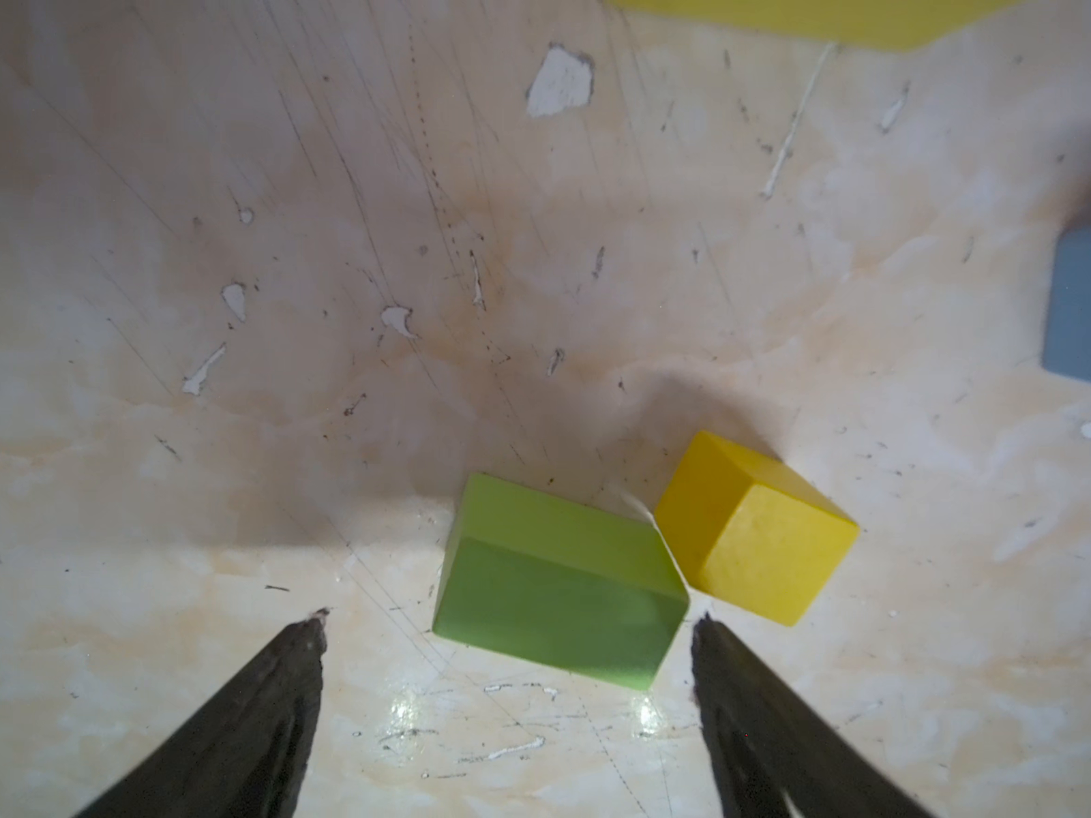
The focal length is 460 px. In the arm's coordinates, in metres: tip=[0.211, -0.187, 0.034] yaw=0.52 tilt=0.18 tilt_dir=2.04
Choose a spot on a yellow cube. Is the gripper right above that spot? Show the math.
Yellow cube: at (753, 530)
Spot straight below the gripper: (498, 643)
Gap right in the picture ≈ 0.049 m
Gap up in the picture ≈ 0.026 m
Picture right, in the arm's axes = (cos(yaw), sin(yaw)) = (cos(0.52), sin(0.52)) = (0.868, 0.497)
Picture up, in the arm's axes = (-sin(yaw), cos(yaw)) = (-0.497, 0.868)
Move = gap right × picture right + gap up × picture up = 0.049 × (0.868, 0.497) + 0.026 × (-0.497, 0.868) = (0.030, 0.047) m
New position = tip + move = (0.211, -0.187) + (0.030, 0.047) = (0.241, -0.140) m
Distance to move = √(0.030² + 0.047²) = 0.056 m
Lined up (within 0.02 m)? 0.056 ≥ 0.02, so no
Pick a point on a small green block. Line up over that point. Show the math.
Small green block: at (553, 580)
Spot straight below the gripper: (498, 643)
Gap right in the picture ≈ 0.011 m
Gap up in the picture ≈ 0.015 m
Picture right, in the arm's axes = (cos(yaw), sin(yaw)) = (cos(0.52), sin(0.52)) = (0.868, 0.497)
Picture up, in the arm's axes = (-sin(yaw), cos(yaw)) = (-0.497, 0.868)
Move = gap right × picture right + gap up × picture up = 0.011 × (0.868, 0.497) + 0.015 × (-0.497, 0.868) = (0.002, 0.018) m
New position = tip + move = (0.211, -0.187) + (0.002, 0.018) = (0.213, -0.169) m
Distance to move = √(0.002² + 0.018²) = 0.018 m
Lined up before the move (within 0.02 m)? 0.018 < 0.02, so yes
